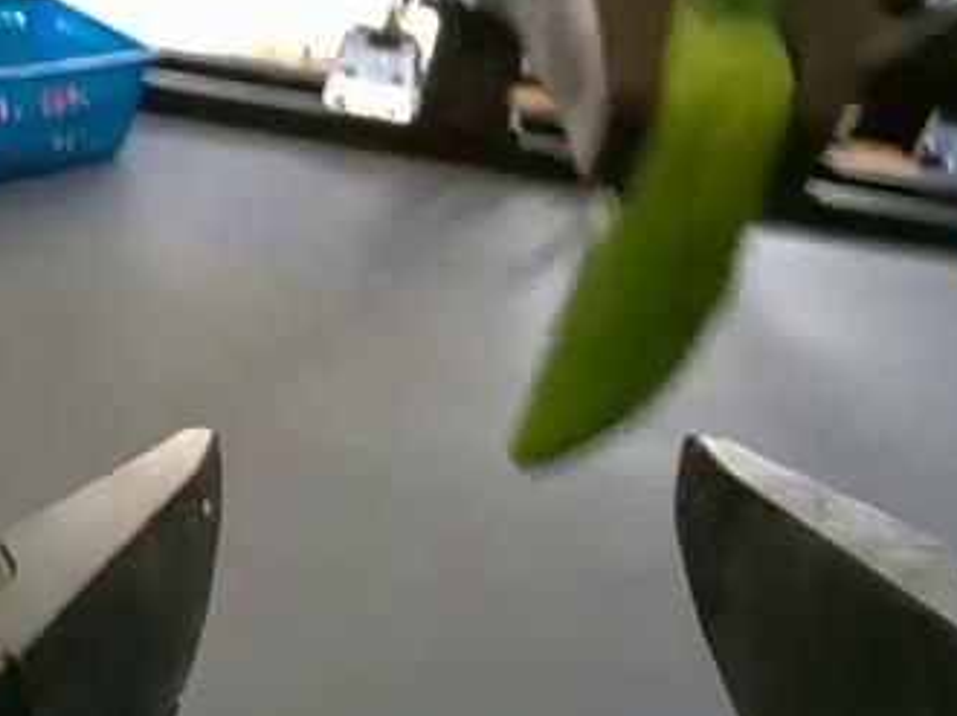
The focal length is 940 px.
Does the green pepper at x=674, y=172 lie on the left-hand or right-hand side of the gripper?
Right, I think.
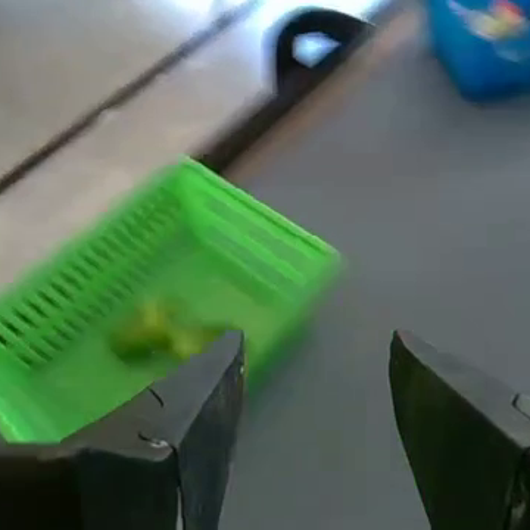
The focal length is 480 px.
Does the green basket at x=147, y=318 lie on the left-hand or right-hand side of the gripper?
Left, I think.
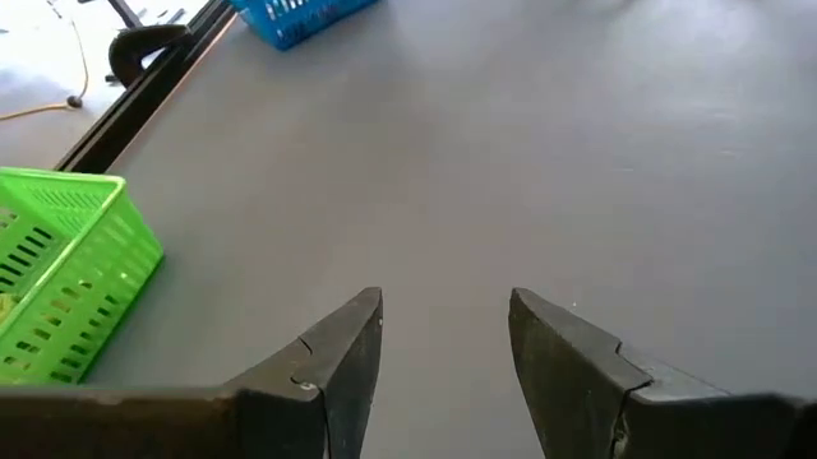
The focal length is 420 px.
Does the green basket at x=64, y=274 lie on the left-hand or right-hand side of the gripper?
Left, I think.
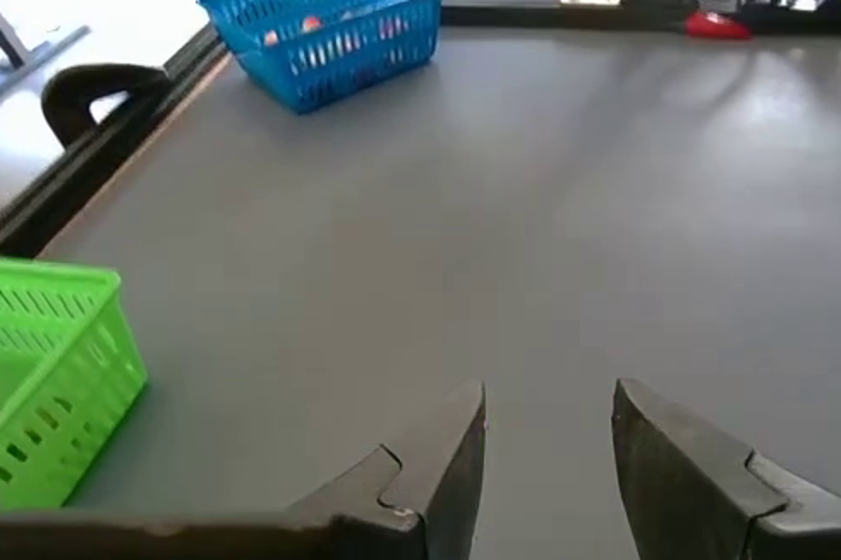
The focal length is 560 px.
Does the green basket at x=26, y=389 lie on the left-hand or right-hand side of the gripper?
Left, I think.
